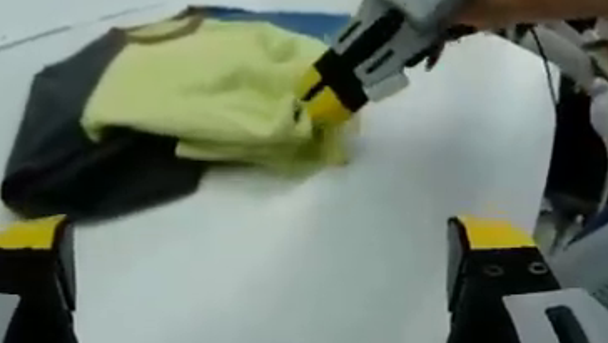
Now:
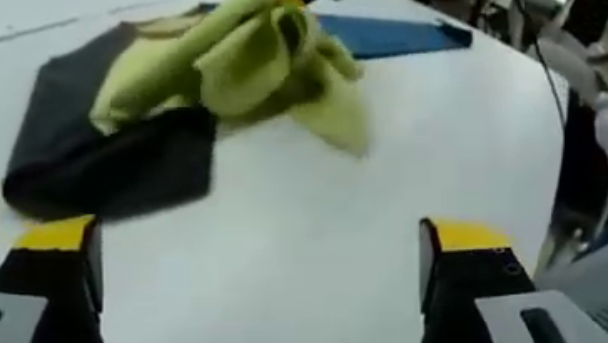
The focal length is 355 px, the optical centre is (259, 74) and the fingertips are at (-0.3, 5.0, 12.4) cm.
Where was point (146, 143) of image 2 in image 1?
[137, 145]
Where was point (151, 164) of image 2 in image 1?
[142, 166]
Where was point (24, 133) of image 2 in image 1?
[20, 139]
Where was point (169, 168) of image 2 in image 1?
[161, 168]
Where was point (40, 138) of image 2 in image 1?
[34, 144]
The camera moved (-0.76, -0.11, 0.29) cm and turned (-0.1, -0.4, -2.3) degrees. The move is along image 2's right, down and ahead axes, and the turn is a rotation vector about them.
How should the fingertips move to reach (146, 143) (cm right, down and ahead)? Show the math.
Match in image 1: (137, 145)
Lens distortion: small
Corrected for the turn = (137, 145) rotated by (0.1, 0.4, 2.3) degrees = (137, 139)
Shift in x = 137 - 146 = -9 px, too small to triangulate
Depth ≈ 25.7 cm
Right of the camera ≈ -8.6 cm
Down from the camera ≈ 5.2 cm
From the fingertips = (right, down, depth) - fingertips = (-8.6, 5.2, 25.7) - (-0.3, 5.0, 12.4) = (-8.3, 0.2, 13.3) cm
Would the fingertips close on that exact spot? no
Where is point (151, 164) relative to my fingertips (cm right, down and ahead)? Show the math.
Match in image 1: (142, 166)
Lens distortion: small
Corrected for the turn = (142, 166) rotated by (0.1, 0.4, 2.3) degrees = (141, 160)
Shift in x = 141 - 151 = -10 px
Pixels from centre = 141 - 259 = -118 px
Depth = (focal length × move right - pixels from centre × move ahead) / shift = (355 × (-0.76) - (-118) × 0.29) / (-10) = (-269.8 - (-34.22)) / (-10) = -235.58 / (-10) = 23.6 cm
Right of the camera ≈ -7.6 cm
Down from the camera ≈ 6.3 cm
From the fingertips = (right, down, depth) - fingertips = (-7.6, 6.3, 23.6) - (-0.3, 5.0, 12.4) = (-7.3, 1.3, 11.2) cm
Would the fingertips close on that exact spot? no
